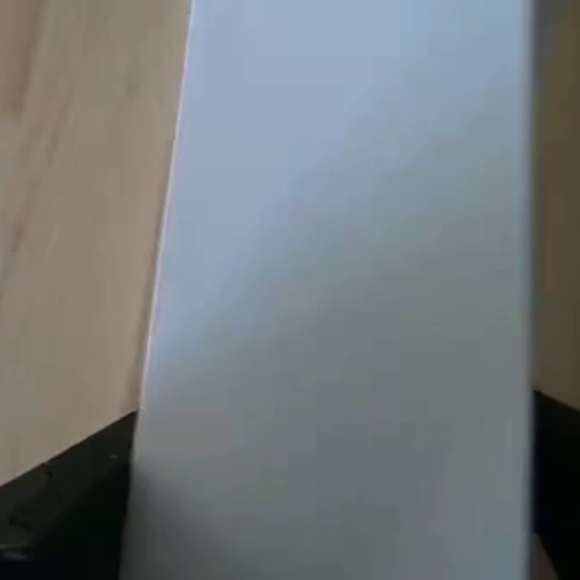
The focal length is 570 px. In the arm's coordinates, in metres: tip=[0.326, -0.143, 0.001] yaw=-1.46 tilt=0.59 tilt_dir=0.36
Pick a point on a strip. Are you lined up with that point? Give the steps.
Strip: pixel (339, 386)
Where the gripper would land: (344, 418)
Error right in the image ≈ 0.002 m
Error up in the image ≈ 0.003 m
Image right, in the arm's axes = (cos(yaw), sin(yaw)) = (cos(-1.46), sin(-1.46)) = (0.111, -0.994)
Image up, in the arm's axes = (-sin(yaw), cos(yaw)) = (0.994, 0.111)
Move = error right · image right + error up · image up = 0.002 · (0.111, -0.994) + 0.003 · (0.994, 0.111) = (0.003, -0.002) m
Target = tip + move = (0.326, -0.143) + (0.003, -0.002) = (0.329, -0.145) m
Distance to move = √(0.003² + (-0.002)²) = 0.004 m
Lined up (within 0.02 m)? 0.004 < 0.02, so yes
